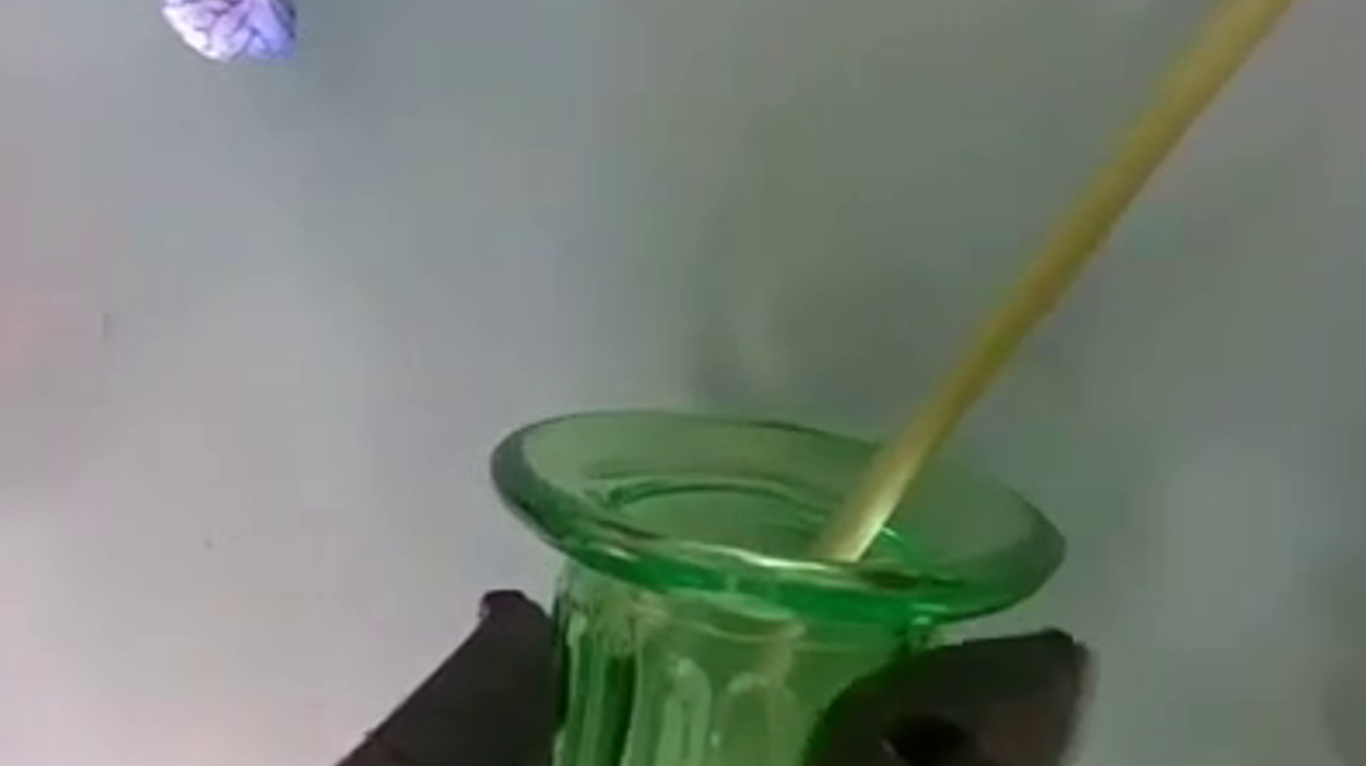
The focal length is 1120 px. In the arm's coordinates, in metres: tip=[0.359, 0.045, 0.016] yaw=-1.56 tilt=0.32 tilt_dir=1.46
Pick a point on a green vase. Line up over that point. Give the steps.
Green vase: at (722, 629)
Going straight down, the gripper lands at: (633, 643)
Gap right in the picture ≈ 0.012 m
Gap up in the picture ≈ 0.013 m
Picture right, in the arm's axes = (cos(yaw), sin(yaw)) = (cos(-1.56), sin(-1.56)) = (0.011, -1.000)
Picture up, in the arm's axes = (-sin(yaw), cos(yaw)) = (1.000, 0.011)
Move = gap right × picture right + gap up × picture up = 0.012 × (0.011, -1.000) + 0.013 × (1.000, 0.011) = (0.013, -0.012) m
Target = tip + move = (0.359, 0.045) + (0.013, -0.012) = (0.372, 0.033) m
Distance to move = √(0.013² + (-0.012)²) = 0.018 m
Lined up already (within 0.02 m)? 0.018 < 0.02, so yes
